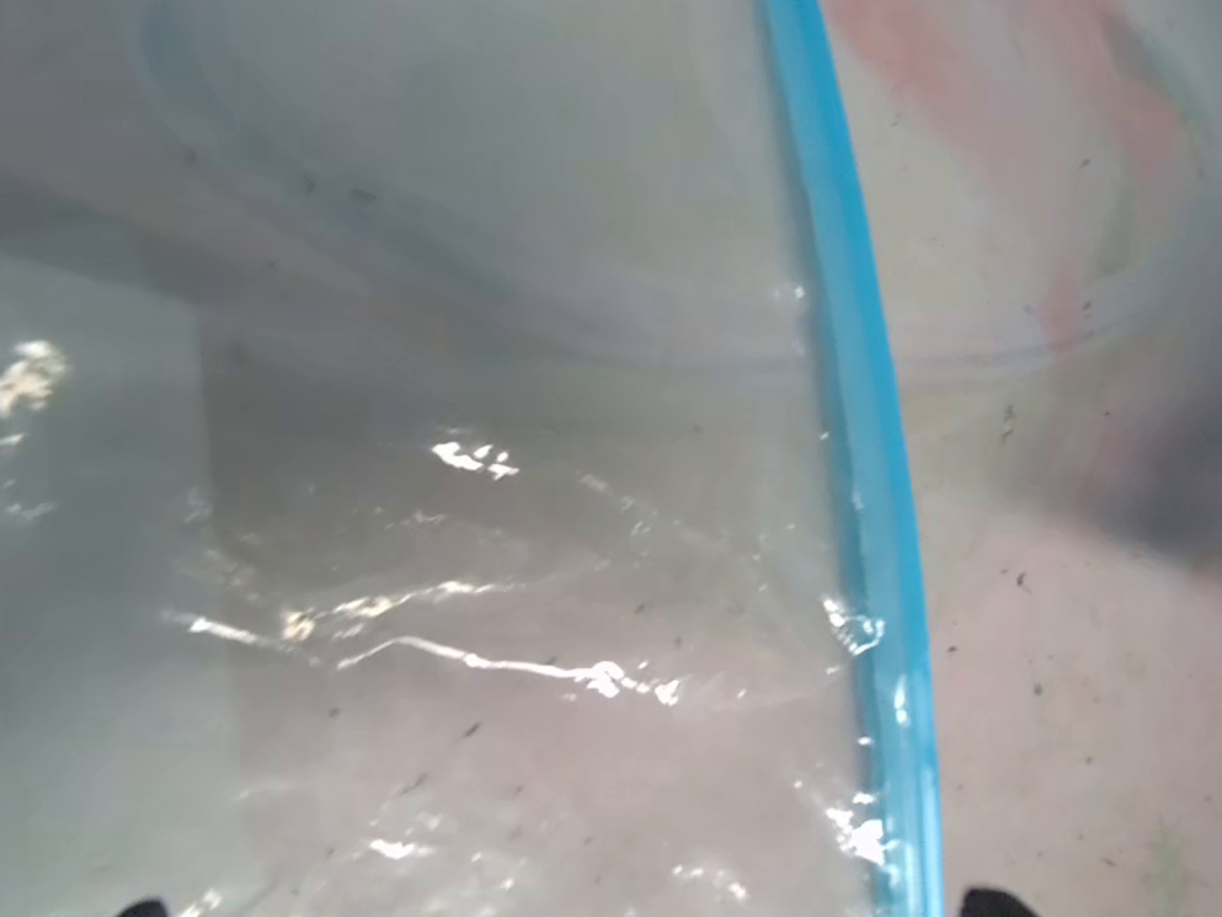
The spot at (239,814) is 0 mm above the table.
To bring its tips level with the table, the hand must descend 56 mm.
